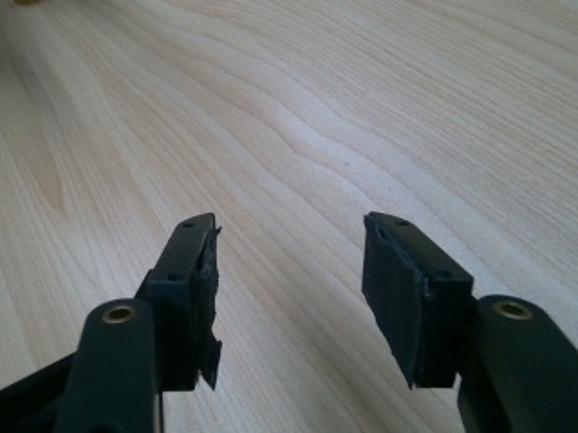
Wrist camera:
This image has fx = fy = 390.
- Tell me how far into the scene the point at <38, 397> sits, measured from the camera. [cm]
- 5.8 cm
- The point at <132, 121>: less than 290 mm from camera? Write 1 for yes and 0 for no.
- 1
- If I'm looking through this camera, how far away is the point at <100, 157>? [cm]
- 20.1 cm
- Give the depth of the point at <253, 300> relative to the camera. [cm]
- 15.4 cm
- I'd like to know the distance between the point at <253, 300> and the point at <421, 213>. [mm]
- 75 mm
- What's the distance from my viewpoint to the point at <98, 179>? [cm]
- 19.4 cm
